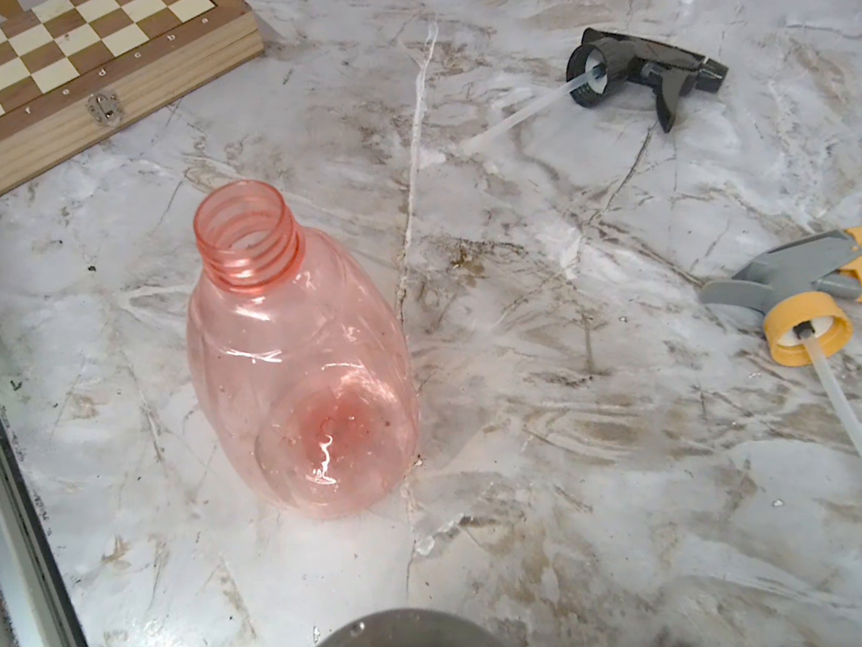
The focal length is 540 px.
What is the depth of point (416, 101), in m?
0.36
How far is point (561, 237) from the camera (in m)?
0.30
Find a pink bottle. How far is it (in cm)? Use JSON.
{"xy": [298, 354], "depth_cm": 16.5}
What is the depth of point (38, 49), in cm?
37.3
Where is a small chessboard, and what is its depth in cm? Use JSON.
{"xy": [50, 44], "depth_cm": 37.5}
